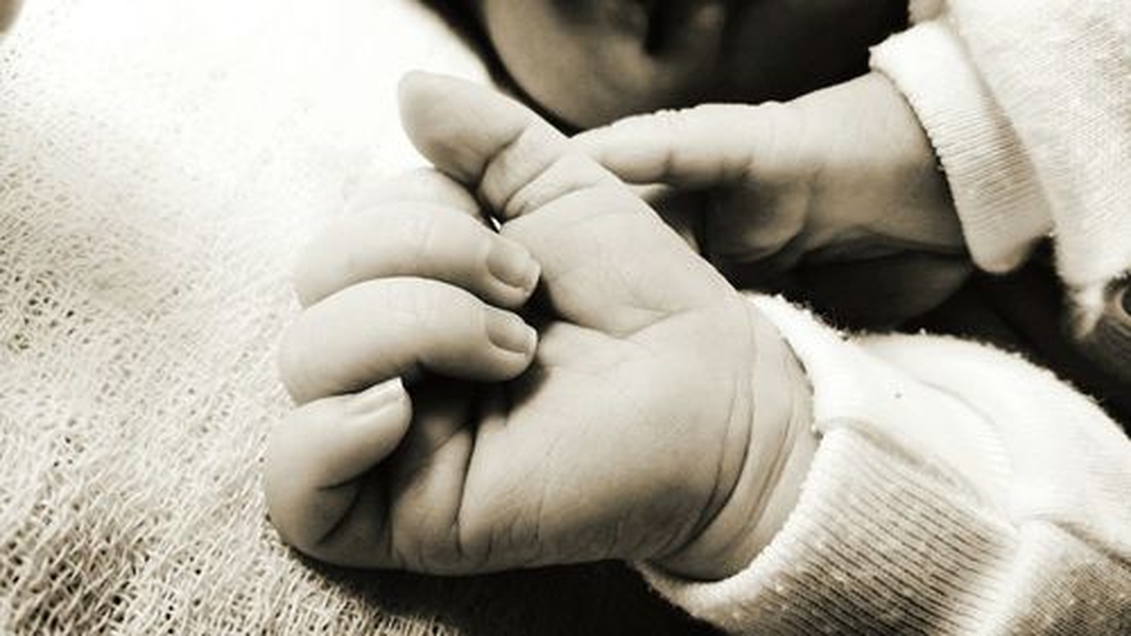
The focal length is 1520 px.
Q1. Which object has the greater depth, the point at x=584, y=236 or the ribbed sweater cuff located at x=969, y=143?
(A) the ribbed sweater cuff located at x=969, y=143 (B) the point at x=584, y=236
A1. A

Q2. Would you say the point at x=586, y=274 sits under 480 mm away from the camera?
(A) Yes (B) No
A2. A

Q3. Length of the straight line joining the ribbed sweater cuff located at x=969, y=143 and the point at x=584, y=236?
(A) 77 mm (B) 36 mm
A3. A

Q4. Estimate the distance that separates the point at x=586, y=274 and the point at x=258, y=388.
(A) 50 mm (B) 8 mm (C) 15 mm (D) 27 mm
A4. A

